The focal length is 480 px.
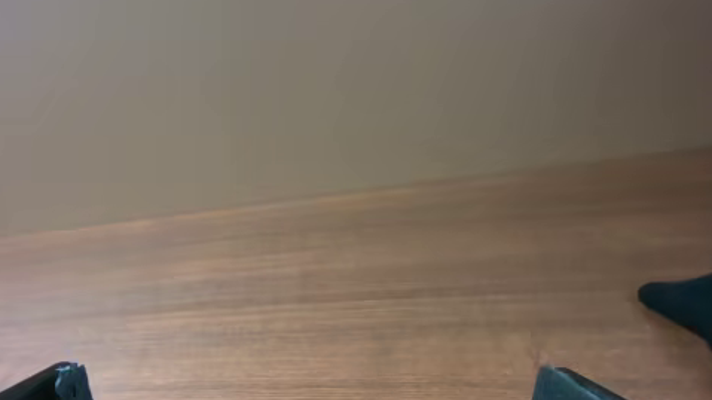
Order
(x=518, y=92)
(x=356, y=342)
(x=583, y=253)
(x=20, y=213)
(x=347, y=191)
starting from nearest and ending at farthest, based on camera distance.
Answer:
1. (x=356, y=342)
2. (x=583, y=253)
3. (x=518, y=92)
4. (x=347, y=191)
5. (x=20, y=213)

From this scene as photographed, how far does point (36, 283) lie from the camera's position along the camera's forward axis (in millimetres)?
548

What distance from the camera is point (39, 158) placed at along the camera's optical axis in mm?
637

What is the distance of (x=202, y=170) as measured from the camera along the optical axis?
0.629m

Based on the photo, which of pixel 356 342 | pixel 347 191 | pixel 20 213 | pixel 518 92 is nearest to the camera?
pixel 356 342

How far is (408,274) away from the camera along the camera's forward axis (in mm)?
450

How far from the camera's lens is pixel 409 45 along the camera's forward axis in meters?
0.539

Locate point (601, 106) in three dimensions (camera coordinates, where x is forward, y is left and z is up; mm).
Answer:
(558, -269, 103)

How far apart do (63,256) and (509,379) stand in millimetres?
567

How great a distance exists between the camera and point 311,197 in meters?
0.636

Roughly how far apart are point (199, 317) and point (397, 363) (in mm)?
197

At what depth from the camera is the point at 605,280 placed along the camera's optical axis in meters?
0.400

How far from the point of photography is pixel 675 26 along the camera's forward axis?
20.31 inches

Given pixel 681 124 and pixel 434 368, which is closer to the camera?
pixel 434 368

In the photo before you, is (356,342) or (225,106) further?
(225,106)

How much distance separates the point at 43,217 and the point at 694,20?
33.42 inches

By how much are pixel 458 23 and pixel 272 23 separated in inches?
7.93

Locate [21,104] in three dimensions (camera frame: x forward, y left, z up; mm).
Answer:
(600, 443, 127)

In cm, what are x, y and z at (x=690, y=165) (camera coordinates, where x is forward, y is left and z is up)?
(54.5, -35.5, 3.6)

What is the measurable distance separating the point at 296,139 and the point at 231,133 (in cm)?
8.4

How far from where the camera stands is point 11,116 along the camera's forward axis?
609 mm

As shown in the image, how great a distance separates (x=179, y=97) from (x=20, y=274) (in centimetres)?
31.0

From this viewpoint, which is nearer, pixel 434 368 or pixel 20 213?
pixel 434 368
